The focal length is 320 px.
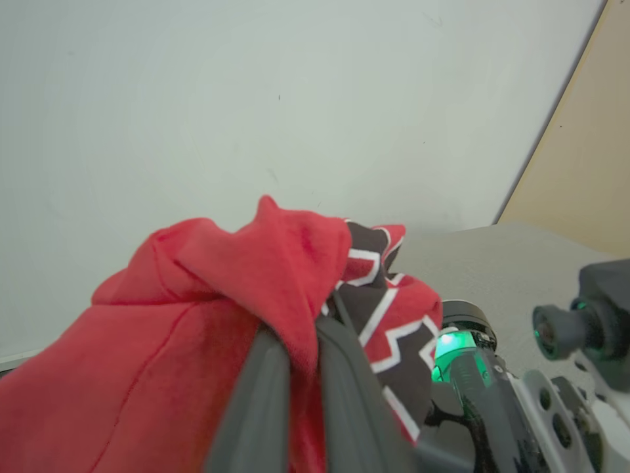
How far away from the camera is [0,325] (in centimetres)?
51.3

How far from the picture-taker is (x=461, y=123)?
109.9 centimetres

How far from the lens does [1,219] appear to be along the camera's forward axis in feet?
1.497

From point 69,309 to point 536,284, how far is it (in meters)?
0.950

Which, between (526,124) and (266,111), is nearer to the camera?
(266,111)

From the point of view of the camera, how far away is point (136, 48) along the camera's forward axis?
480mm

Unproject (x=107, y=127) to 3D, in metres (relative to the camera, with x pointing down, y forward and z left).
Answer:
(-0.176, 0.500, 0.335)

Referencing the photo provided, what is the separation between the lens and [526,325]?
1.806ft

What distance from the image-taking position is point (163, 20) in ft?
1.595

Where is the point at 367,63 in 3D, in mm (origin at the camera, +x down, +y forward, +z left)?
(-401, 762, -123)

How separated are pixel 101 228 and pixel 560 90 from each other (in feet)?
5.804

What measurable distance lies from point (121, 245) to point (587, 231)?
60.68 inches

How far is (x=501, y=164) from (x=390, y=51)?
0.911 meters

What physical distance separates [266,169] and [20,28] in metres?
0.451

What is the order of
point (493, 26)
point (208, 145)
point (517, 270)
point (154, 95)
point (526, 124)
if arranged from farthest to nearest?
point (526, 124)
point (493, 26)
point (517, 270)
point (208, 145)
point (154, 95)

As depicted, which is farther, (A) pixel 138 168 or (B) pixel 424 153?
(B) pixel 424 153

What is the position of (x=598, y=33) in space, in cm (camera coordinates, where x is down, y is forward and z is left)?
(-72.3, 115.3, -100.5)

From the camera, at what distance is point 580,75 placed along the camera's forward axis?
1210 millimetres

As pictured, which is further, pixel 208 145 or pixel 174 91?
pixel 208 145

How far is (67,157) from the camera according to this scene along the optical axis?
481 millimetres

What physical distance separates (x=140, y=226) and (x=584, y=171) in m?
1.500

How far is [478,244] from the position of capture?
837mm

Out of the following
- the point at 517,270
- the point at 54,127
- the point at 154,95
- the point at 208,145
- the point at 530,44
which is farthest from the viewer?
the point at 530,44
